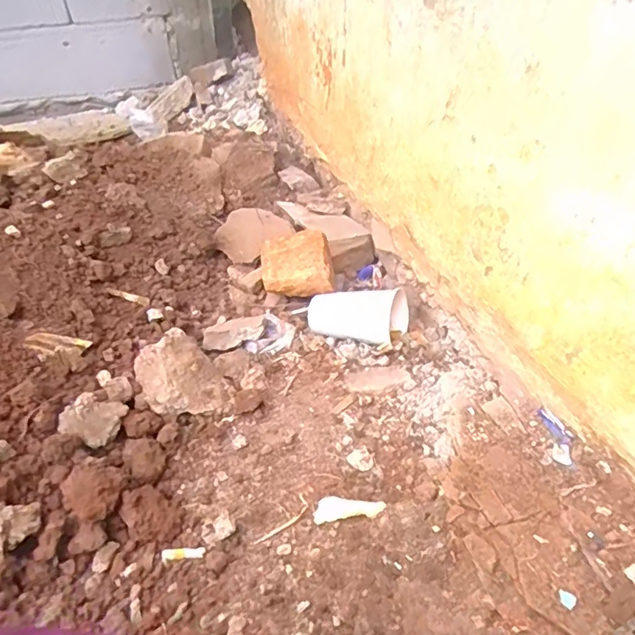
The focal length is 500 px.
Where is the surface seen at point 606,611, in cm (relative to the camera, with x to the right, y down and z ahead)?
(22.9, 23.3, 39.8)

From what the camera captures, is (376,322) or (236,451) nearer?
(236,451)

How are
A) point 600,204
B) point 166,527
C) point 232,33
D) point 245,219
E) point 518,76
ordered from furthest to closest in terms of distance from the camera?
point 232,33 → point 245,219 → point 166,527 → point 518,76 → point 600,204

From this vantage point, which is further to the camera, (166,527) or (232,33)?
(232,33)

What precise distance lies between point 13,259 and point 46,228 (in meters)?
0.082

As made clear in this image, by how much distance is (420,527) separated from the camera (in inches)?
19.79

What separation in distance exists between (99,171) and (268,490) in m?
0.701

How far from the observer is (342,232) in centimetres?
88.9

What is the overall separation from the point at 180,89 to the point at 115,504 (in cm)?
126.1

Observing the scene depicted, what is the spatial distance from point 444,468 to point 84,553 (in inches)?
14.92

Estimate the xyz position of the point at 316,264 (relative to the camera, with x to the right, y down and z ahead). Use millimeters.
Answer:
(-2, -79, 756)

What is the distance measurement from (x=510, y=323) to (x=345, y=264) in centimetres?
35.0

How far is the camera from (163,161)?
3.414ft

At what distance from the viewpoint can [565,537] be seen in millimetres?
447

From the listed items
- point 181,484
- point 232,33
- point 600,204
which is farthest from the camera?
point 232,33

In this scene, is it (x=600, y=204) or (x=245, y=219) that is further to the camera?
(x=245, y=219)

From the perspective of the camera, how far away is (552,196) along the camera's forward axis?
0.458m

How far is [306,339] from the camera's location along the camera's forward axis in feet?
2.465

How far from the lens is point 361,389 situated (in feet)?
2.130

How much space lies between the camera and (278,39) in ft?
3.938

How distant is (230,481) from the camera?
574mm

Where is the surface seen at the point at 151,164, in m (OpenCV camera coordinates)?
(-0.332, -0.306, 1.005)

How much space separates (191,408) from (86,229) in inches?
13.21
